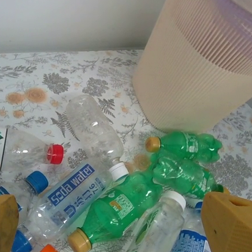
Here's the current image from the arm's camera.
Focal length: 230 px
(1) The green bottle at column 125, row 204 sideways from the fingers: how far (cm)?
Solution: 2.4 centimeters to the right
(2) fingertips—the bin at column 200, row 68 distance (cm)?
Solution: Around 34.8 centimeters
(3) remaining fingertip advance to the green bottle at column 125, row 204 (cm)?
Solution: Around 16.7 centimeters
